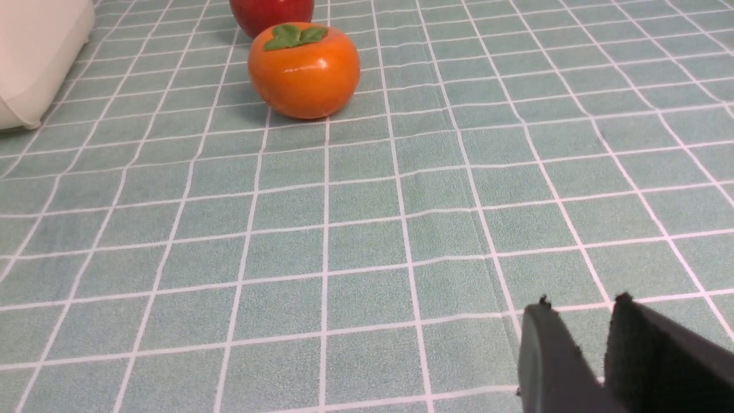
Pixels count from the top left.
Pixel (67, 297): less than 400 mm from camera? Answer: yes
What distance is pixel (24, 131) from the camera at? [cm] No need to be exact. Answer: Roughly 44 cm.
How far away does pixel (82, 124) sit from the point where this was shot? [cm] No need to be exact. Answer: I'd say 44 cm.
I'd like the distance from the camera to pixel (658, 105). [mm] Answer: 385 mm.
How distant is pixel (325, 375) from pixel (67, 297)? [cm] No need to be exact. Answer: About 16 cm.
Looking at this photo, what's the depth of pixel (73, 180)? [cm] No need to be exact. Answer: Maybe 38 cm.
